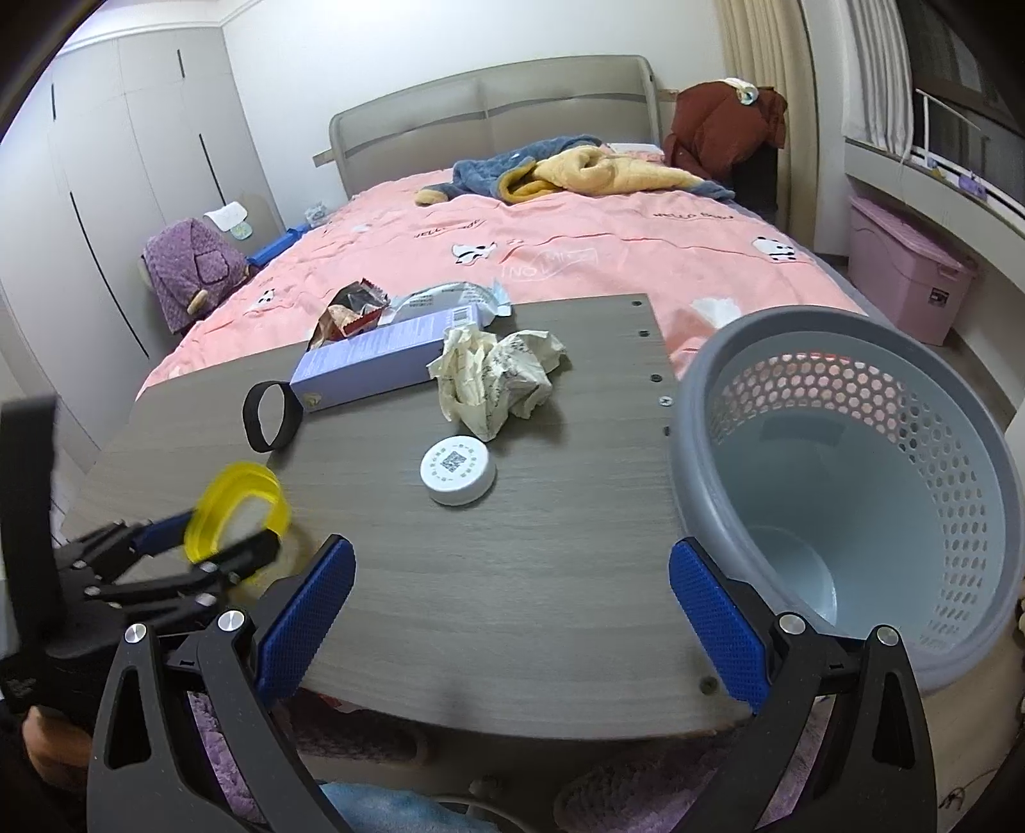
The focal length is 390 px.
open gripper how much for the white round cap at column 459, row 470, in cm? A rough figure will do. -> 4 cm.
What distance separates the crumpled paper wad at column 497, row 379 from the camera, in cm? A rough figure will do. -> 21 cm.
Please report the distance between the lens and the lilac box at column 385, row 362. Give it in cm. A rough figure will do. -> 26 cm.
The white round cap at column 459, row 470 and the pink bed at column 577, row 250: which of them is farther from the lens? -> The pink bed.
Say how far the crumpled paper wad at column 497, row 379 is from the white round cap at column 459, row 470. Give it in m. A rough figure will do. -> 0.05 m.
